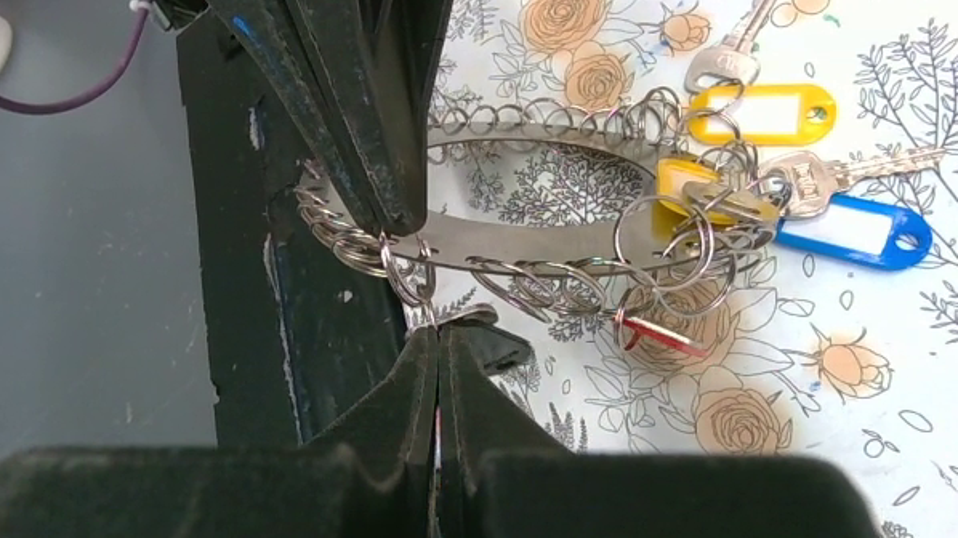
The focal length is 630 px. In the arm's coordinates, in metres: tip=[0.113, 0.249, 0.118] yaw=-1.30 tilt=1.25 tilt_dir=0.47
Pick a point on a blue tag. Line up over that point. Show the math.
Blue tag: at (867, 232)
Going straight down, the gripper lands at: (583, 388)
Offset right in the picture ≈ 0.098 m
Offset up in the picture ≈ 0.043 m
Picture right, in the arm's axes = (cos(yaw), sin(yaw)) = (cos(-1.30), sin(-1.30)) = (0.267, -0.964)
Picture up, in the arm's axes = (-sin(yaw), cos(yaw)) = (0.964, 0.267)
Move = offset right × picture right + offset up × picture up = 0.098 × (0.267, -0.964) + 0.043 × (0.964, 0.267) = (0.068, -0.083) m
Target = tip + move = (0.113, 0.249) + (0.068, -0.083) = (0.181, 0.166) m
Length of the move = √(0.068² + (-0.083)²) = 0.107 m
Already lined up (within 0.02 m)? 0.107 ≥ 0.02, so no
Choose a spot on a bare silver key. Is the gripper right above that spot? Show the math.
Bare silver key: at (721, 61)
Going straight down, the gripper lands at: (583, 388)
Offset right in the picture ≈ 0.063 m
Offset up in the picture ≈ 0.119 m
Picture right, in the arm's axes = (cos(yaw), sin(yaw)) = (cos(-1.30), sin(-1.30)) = (0.267, -0.964)
Picture up, in the arm's axes = (-sin(yaw), cos(yaw)) = (0.964, 0.267)
Move = offset right × picture right + offset up × picture up = 0.063 × (0.267, -0.964) + 0.119 × (0.964, 0.267) = (0.132, -0.029) m
Target = tip + move = (0.113, 0.249) + (0.132, -0.029) = (0.245, 0.220) m
Length of the move = √(0.132² + (-0.029)²) = 0.135 m
Lined up (within 0.02 m)? 0.135 ≥ 0.02, so no
